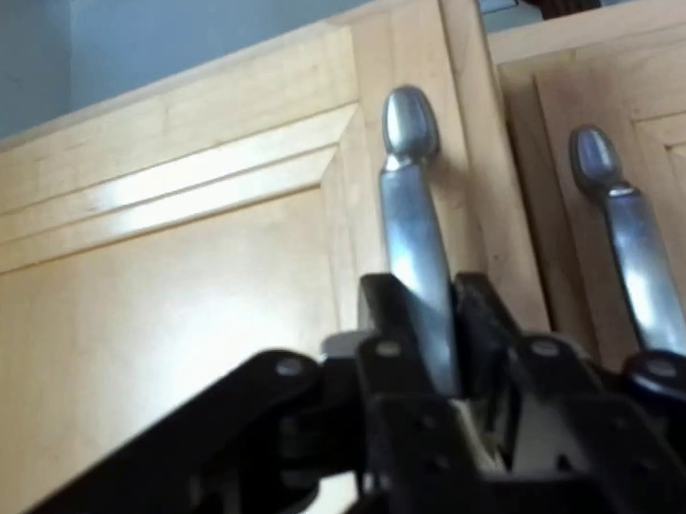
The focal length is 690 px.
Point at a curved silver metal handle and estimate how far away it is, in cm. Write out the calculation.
Position in the image: (654, 306)
Opposite edges: (612, 250), (658, 232)
Size in the image = √((658 - 612)² + (250 - 232)²) = 49 px
Real size ≈ 1.4 cm
Depth = focal length · real size / size in the image = 690 · 1.4 / 49 = 19.7 cm
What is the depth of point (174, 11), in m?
0.732
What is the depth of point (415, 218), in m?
0.175
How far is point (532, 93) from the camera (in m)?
0.251
